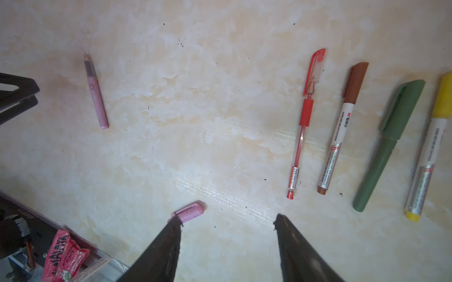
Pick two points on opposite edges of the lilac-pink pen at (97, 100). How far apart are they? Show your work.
Actual size ≈ 12.7 cm
Edges: (85, 52), (104, 129)
Size in pixels = √((104 − 85)² + (129 − 52)²) = 79 px
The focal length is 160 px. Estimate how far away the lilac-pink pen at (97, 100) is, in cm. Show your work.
Distance from the camera = focal length × actual size / size in pixels = 160 × 12.7 / 79 = 25.7 cm
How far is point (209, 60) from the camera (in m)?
0.219
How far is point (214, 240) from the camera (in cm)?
22.6
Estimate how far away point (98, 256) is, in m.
0.279
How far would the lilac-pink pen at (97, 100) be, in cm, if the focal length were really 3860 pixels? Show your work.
Distance from the camera = focal length × actual size / size in pixels = 3860 × 12.7 / 79 = 620.5 cm
